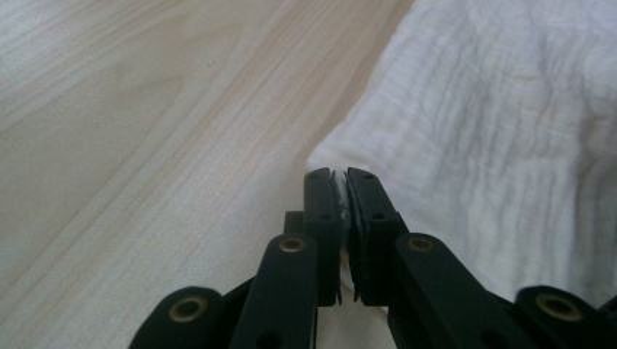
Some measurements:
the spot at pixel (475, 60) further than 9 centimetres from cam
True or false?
true
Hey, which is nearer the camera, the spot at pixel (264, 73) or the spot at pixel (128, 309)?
the spot at pixel (128, 309)
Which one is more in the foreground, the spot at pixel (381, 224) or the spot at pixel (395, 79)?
the spot at pixel (381, 224)
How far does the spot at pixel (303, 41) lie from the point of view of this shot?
about 15.5 centimetres
